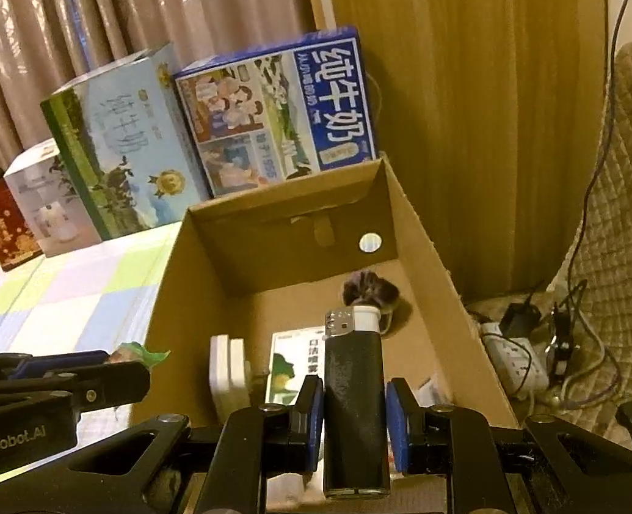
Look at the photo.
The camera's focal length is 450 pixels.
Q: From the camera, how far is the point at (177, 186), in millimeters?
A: 703 millimeters
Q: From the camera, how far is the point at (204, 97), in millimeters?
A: 656 millimeters
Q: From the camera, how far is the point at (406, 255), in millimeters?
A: 466 millimeters
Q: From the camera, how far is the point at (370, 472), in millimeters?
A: 109 millimeters
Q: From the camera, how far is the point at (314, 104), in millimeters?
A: 654 millimeters
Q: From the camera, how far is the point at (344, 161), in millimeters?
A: 707 millimeters
